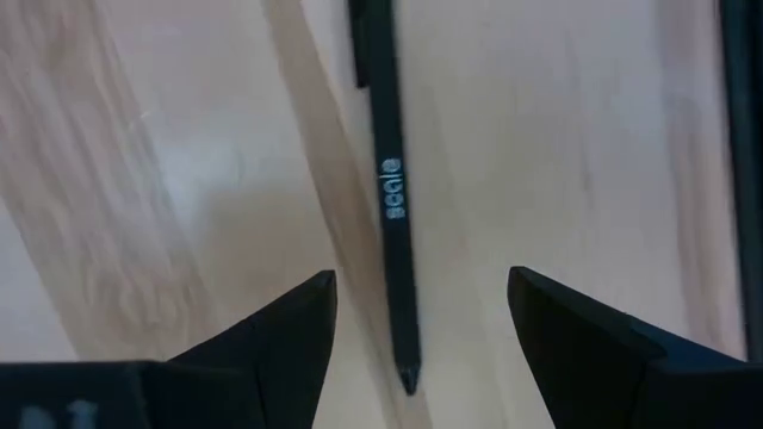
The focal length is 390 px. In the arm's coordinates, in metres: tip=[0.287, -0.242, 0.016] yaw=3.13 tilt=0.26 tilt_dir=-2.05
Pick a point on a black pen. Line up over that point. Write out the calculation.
Black pen: pixel (391, 196)
Where the gripper would land: (410, 271)
Gap right in the image ≈ -0.007 m
Gap up in the image ≈ 0.025 m
Image right, in the arm's axes = (cos(yaw), sin(yaw)) = (cos(3.13), sin(3.13)) = (-1.000, 0.012)
Image up, in the arm's axes = (-sin(yaw), cos(yaw)) = (-0.012, -1.000)
Move = gap right × image right + gap up × image up = -0.007 × (-1.000, 0.012) + 0.025 × (-0.012, -1.000) = (0.007, -0.025) m
Goal = tip + move = (0.287, -0.242) + (0.007, -0.025) = (0.294, -0.267) m
Distance to move = √(0.007² + (-0.025)²) = 0.026 m
Lined up before moving (within 0.02 m)? 0.026 ≥ 0.02, so no
